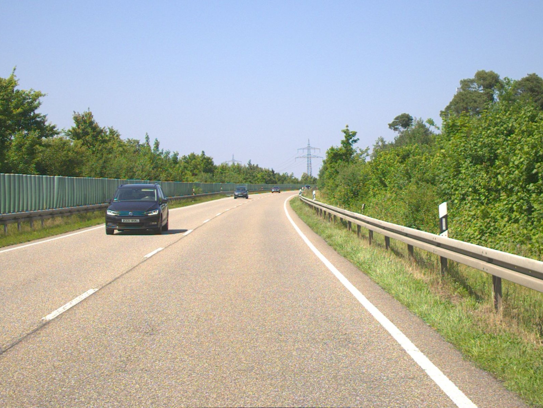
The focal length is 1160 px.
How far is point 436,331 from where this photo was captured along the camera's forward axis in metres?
12.3

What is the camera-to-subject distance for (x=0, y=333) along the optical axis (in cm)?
1197

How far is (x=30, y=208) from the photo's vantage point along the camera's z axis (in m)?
37.9

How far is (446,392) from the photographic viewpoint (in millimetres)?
8705

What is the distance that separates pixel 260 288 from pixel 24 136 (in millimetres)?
38226

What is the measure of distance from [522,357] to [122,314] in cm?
525

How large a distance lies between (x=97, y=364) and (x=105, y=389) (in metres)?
1.23

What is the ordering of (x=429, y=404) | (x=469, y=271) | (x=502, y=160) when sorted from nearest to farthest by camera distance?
(x=429, y=404) < (x=469, y=271) < (x=502, y=160)

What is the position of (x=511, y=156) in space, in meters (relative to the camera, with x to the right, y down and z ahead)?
(5.90, -1.17, 28.66)

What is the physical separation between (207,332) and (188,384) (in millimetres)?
3061

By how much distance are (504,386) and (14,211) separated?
28.3 metres

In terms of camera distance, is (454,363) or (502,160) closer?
(454,363)

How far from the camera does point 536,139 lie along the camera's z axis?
1085 inches

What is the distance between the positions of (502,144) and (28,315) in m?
19.3

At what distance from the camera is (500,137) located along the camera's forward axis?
3209 cm

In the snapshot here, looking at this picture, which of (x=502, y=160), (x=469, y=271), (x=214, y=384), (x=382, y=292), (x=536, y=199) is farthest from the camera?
(x=502, y=160)

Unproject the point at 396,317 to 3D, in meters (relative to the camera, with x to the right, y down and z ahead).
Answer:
(1.45, 1.31, 13.54)

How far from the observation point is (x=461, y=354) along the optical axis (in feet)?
34.9

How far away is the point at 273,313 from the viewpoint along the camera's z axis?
45.7 feet

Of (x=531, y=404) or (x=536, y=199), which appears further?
(x=536, y=199)

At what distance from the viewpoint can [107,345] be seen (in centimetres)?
1113

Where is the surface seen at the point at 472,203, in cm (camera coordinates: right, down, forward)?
(575, -2, 3336)

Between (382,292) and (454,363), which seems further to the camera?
(382,292)
